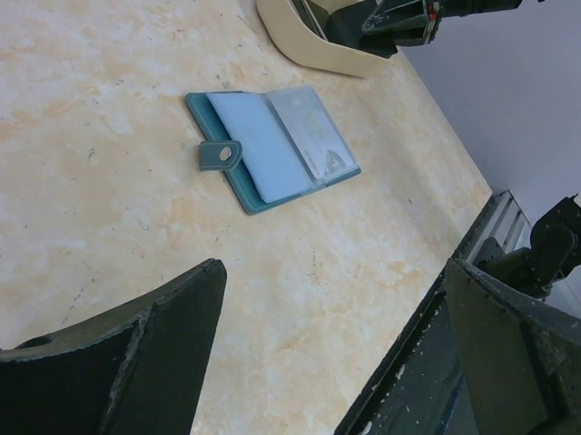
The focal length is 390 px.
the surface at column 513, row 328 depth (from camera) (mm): 87
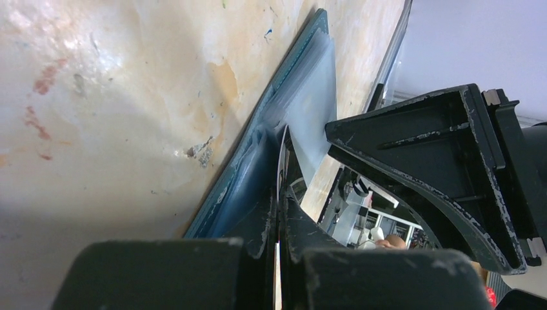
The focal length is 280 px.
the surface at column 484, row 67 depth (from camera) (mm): 595
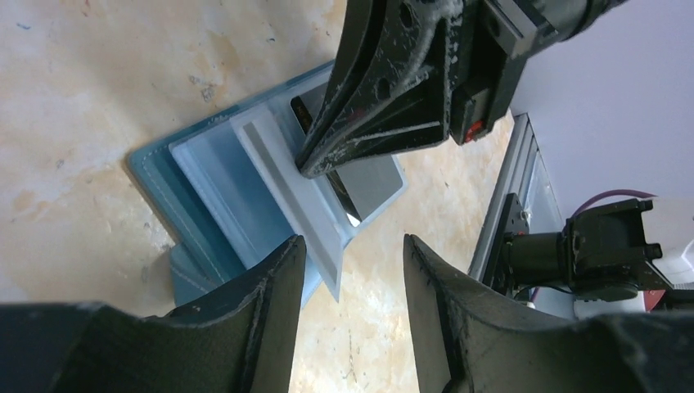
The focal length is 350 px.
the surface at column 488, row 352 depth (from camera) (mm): 54
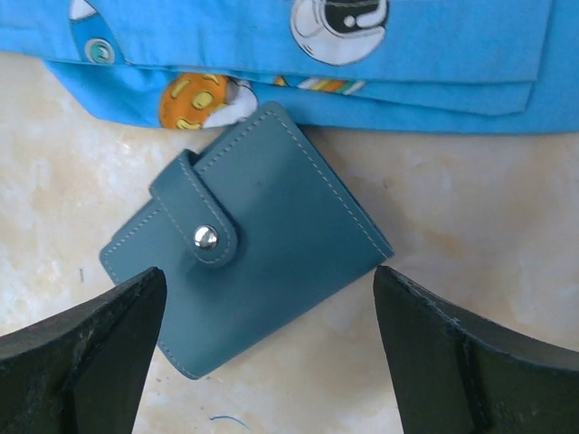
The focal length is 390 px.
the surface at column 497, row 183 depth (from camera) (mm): 144
